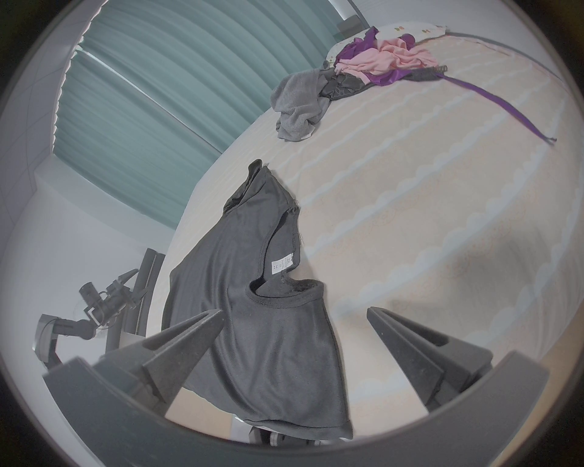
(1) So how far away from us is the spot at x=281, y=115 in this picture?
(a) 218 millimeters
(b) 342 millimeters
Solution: b
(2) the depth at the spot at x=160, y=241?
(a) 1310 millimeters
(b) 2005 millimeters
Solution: b
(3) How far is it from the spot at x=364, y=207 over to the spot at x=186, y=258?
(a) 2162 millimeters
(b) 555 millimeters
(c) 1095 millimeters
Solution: b
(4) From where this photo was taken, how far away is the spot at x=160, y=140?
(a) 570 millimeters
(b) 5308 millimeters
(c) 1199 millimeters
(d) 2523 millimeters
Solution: c
